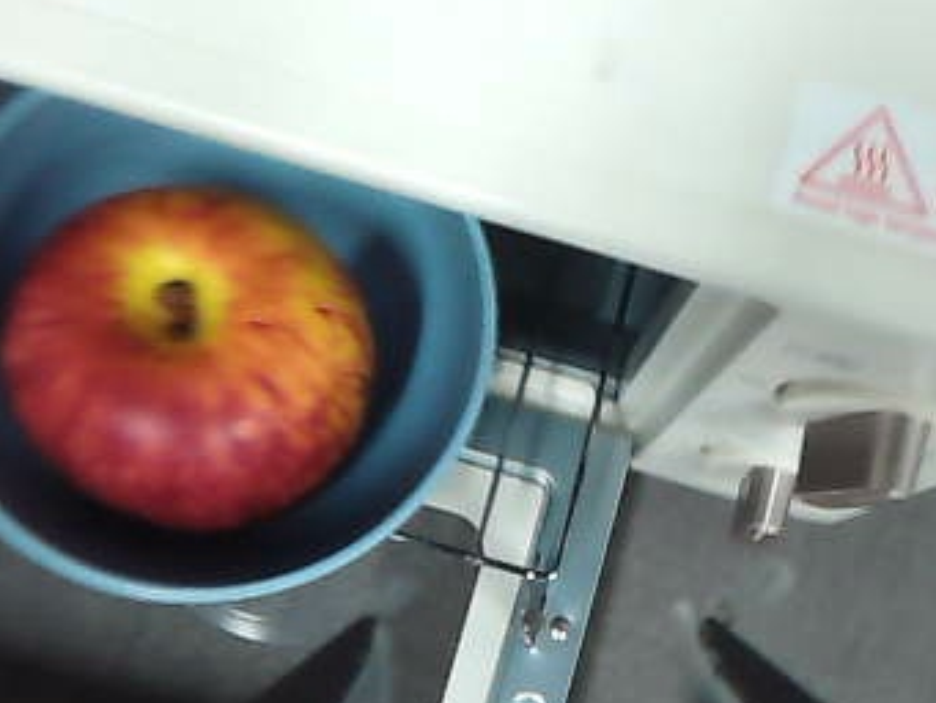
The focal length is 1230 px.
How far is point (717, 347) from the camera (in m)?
0.242
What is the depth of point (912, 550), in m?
0.400
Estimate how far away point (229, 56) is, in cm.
19.6
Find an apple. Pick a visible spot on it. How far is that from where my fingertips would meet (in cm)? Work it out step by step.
Where the fingertips would meet: pixel (545, 646), depth ≈ 13.4 cm
Apple: pixel (188, 361), depth ≈ 24.3 cm
Forward = object depth − fingertip depth = 24.3 − 13.4 = 10.9 cm
Right of the fingertips ≈ -7.0 cm
Down from the fingertips ≈ -3.5 cm
Total distance = √(forward² + right² + down²) = √(10.9² + (-7.0)² + (-3.5)²) = 13.4 cm
